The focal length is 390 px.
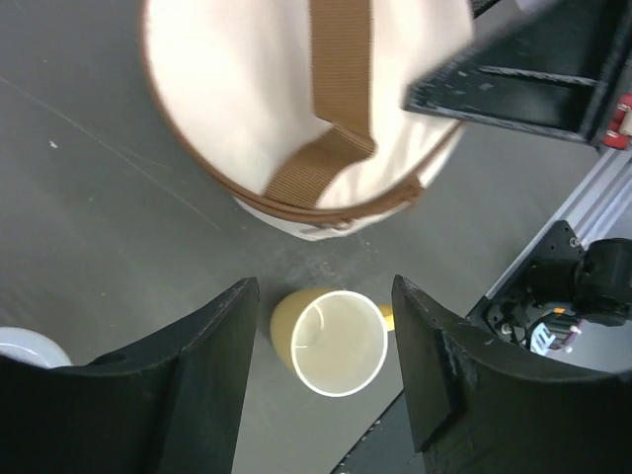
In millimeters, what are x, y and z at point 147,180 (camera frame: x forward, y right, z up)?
(342, -155, 51)

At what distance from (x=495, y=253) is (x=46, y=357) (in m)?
0.475

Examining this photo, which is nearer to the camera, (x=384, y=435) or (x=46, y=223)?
(x=46, y=223)

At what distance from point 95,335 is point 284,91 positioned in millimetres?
270

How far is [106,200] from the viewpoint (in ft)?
1.078

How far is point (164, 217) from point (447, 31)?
0.893 ft

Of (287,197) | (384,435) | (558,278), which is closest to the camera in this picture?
(287,197)

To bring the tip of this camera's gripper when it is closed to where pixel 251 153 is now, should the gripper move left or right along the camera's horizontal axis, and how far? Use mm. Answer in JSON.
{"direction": "left", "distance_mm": 33}

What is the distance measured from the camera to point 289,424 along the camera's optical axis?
1.249 ft

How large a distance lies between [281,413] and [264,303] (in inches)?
4.33

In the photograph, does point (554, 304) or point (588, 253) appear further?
point (554, 304)

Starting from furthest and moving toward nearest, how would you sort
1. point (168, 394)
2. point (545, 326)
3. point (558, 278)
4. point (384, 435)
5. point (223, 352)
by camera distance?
point (545, 326)
point (558, 278)
point (384, 435)
point (223, 352)
point (168, 394)

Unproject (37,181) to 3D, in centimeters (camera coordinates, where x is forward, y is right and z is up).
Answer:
(31.0, -23.1, 4.6)

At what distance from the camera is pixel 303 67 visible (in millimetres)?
175

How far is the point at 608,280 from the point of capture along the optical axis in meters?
0.391

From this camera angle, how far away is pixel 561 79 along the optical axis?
0.165 meters

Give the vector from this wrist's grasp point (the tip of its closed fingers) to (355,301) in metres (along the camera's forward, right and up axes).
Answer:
(0.165, 0.027, -0.033)

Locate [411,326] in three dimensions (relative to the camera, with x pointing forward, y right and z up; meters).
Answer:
(0.116, 0.027, -0.027)

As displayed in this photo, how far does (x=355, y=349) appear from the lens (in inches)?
12.94

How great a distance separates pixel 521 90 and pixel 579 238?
48.4 centimetres

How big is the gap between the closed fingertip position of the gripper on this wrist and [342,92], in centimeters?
8.4

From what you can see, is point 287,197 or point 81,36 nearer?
point 287,197

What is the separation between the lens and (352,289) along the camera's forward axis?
415mm

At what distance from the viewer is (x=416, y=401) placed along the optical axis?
0.110 meters

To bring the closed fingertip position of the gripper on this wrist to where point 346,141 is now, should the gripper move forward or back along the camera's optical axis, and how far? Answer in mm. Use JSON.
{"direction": "forward", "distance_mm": 23}

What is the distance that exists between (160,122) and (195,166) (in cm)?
4.9

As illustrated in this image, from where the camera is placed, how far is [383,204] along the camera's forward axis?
0.629 ft
